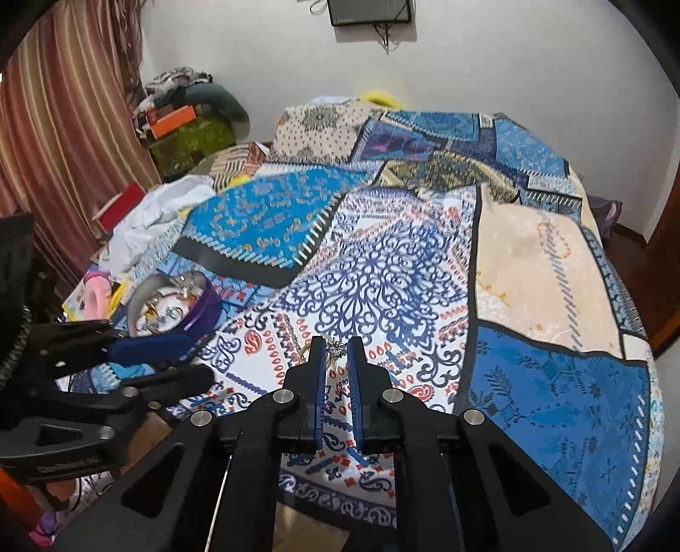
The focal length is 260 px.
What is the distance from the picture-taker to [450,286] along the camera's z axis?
17.8 cm

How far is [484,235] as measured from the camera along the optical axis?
8.30 inches

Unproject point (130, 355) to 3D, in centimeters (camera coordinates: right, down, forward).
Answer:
(-12.2, 4.5, 12.0)

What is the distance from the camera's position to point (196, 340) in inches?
8.18

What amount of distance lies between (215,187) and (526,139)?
1.081 meters

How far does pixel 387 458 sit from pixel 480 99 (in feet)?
4.946

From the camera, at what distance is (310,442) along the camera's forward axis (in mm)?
64

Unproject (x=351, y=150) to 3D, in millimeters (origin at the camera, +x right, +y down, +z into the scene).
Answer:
(45, -298, 547)

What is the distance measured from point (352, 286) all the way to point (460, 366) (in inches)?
3.41

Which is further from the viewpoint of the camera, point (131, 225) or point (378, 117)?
point (131, 225)

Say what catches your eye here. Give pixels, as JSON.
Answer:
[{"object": "ring", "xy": [334, 349]}]

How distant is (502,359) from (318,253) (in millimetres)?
198

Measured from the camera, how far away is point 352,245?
0.227 metres

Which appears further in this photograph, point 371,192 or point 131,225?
point 131,225

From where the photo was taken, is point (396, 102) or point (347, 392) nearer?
point (347, 392)

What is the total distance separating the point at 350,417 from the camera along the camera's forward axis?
0.408ft

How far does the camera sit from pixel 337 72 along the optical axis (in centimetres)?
110.2

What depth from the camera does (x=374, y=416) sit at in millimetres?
73
